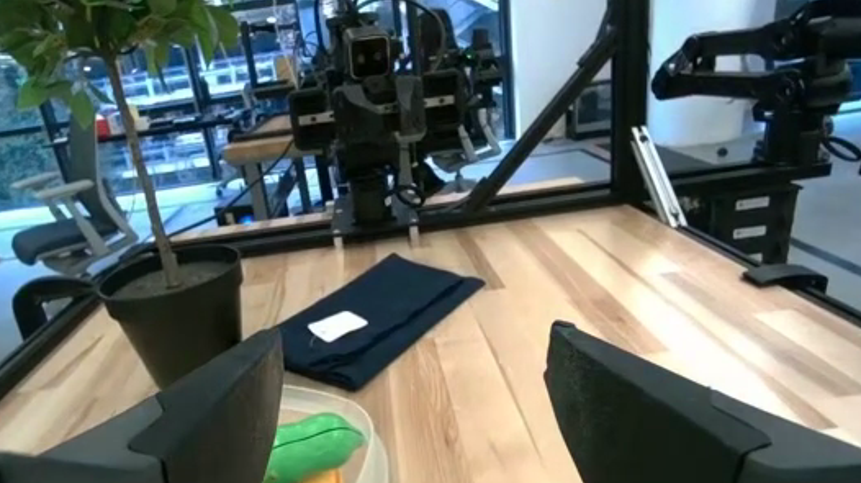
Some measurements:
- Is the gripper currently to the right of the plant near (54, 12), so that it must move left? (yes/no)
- Yes
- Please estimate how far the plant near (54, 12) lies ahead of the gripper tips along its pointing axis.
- 30.5 centimetres
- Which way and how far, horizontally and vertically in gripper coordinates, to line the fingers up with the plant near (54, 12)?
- Left: 22.4 centimetres, then up: 9.1 centimetres
